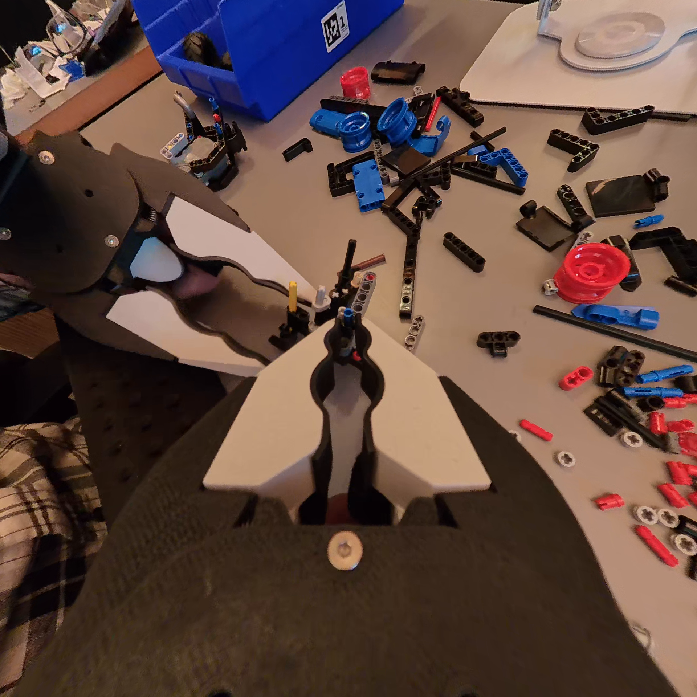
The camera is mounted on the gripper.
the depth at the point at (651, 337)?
16.4 centimeters
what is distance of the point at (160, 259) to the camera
16.7 centimeters
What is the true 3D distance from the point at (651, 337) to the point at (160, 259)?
28.1 centimeters
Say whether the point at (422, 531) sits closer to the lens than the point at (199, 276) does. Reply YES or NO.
YES
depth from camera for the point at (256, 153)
34.1 centimeters
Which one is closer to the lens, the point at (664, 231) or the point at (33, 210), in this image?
the point at (33, 210)
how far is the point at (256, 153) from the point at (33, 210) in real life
26.4 centimeters
